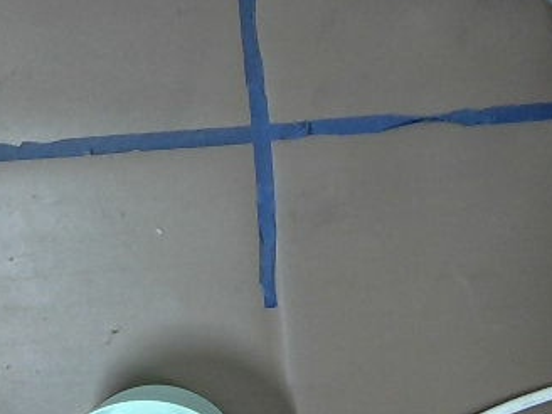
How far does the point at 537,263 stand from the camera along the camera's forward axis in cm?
45.4

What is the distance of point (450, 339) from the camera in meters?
0.468

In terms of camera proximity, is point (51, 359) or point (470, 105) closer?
point (470, 105)

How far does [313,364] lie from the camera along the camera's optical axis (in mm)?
474

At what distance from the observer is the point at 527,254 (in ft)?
1.486

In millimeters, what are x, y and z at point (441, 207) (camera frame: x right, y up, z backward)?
(95, 0, -446)

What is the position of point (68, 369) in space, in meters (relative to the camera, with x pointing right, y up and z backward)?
(-0.127, -0.099, -0.479)

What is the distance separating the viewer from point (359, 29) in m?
0.421

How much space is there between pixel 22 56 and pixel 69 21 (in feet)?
0.109

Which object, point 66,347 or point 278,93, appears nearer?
point 278,93

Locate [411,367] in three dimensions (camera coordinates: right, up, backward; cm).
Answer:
(8.2, -9.8, -47.3)

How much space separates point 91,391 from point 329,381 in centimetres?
14.6

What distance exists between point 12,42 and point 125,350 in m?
0.191

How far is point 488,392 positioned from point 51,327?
0.269 meters

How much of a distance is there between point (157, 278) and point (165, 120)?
0.095m

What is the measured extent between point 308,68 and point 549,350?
0.224m

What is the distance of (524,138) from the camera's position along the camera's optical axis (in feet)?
1.427

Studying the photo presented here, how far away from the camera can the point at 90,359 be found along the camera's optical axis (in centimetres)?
47.6

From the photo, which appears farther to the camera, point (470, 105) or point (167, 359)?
point (167, 359)

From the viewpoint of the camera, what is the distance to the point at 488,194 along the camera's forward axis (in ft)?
1.456

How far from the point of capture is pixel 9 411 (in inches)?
19.19
